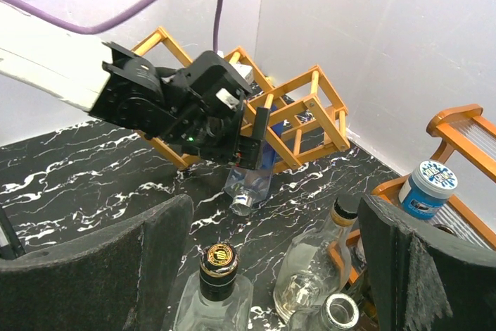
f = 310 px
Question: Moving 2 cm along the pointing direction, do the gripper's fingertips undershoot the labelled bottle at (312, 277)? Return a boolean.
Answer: True

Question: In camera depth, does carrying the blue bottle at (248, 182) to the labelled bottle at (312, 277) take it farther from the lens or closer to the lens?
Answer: Closer.

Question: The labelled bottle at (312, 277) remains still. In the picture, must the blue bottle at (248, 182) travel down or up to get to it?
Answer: Down.

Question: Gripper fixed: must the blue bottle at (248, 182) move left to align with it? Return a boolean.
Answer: False

